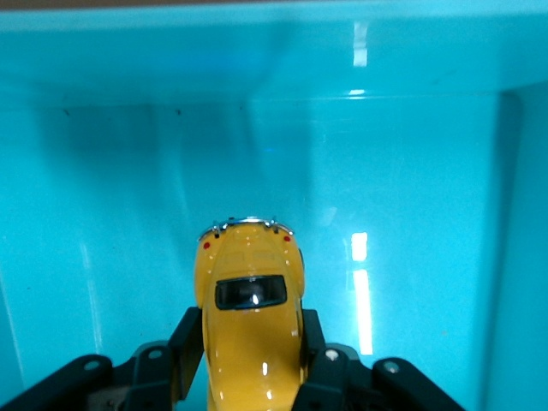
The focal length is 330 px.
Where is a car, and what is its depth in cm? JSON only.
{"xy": [249, 282], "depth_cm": 12.1}
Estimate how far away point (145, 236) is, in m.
0.191
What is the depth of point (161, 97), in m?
0.163
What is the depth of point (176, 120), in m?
0.176
